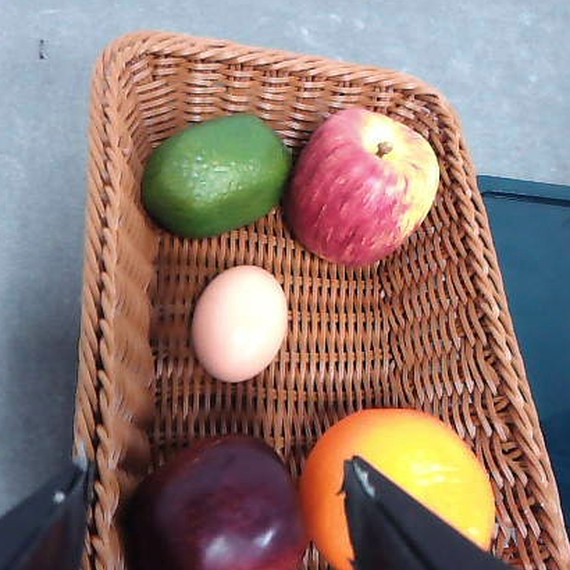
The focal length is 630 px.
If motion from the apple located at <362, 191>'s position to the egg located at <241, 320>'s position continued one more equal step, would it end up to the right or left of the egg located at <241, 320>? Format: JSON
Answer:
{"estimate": "left"}
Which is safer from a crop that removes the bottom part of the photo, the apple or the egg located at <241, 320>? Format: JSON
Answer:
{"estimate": "the apple"}
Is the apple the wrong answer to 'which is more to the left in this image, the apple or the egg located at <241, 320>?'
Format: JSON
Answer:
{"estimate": "yes"}
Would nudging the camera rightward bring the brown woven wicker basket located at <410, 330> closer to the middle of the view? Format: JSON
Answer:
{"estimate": "yes"}
